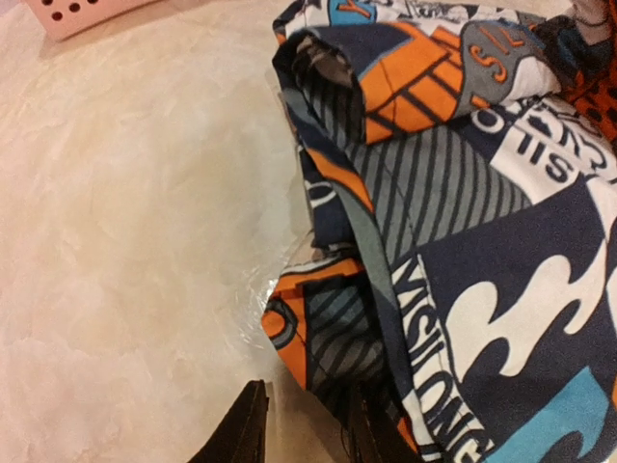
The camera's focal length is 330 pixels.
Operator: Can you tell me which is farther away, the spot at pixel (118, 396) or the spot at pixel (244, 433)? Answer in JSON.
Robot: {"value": "spot at pixel (118, 396)"}
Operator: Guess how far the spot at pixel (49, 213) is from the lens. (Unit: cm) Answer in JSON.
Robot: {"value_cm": 12.4}
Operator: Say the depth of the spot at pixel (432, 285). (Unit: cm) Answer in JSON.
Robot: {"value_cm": 8.8}
